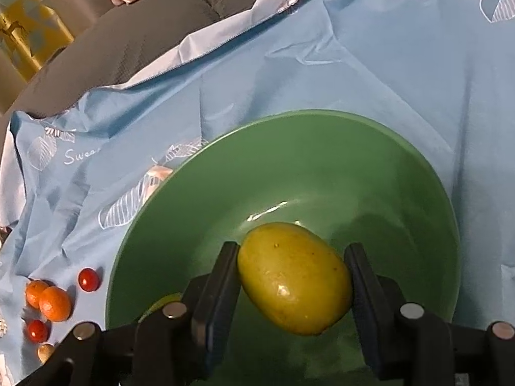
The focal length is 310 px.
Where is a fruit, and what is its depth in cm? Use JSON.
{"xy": [296, 279], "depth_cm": 9.5}
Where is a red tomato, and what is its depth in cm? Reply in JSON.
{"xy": [89, 281], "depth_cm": 27.7}
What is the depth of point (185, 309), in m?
0.08
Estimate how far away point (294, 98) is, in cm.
34.8
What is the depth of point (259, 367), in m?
0.17
